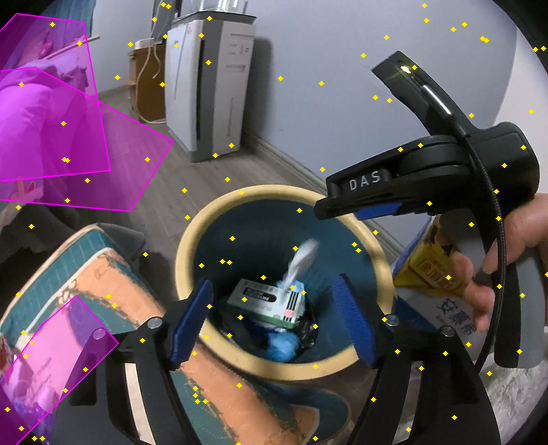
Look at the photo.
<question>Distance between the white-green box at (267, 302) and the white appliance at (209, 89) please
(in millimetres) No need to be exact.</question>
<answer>About 682 mm</answer>
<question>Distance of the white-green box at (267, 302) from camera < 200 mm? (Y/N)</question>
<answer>N</answer>
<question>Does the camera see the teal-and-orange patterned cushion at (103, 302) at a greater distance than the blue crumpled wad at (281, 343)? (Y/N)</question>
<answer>N</answer>
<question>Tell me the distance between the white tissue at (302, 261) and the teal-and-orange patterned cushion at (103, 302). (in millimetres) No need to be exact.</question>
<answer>About 245 mm</answer>
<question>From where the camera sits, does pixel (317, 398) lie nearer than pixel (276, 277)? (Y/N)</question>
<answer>Y</answer>
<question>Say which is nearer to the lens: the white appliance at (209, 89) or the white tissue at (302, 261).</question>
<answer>The white tissue</answer>
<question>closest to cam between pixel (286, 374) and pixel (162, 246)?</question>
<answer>Pixel (286, 374)</answer>
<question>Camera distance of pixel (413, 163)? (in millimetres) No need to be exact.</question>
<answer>About 76 mm</answer>
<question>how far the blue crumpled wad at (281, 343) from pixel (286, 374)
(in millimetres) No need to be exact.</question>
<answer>About 178 mm</answer>
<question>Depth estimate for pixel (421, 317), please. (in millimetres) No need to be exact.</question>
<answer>About 256 mm</answer>
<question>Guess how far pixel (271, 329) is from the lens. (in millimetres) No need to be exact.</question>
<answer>About 343 mm</answer>
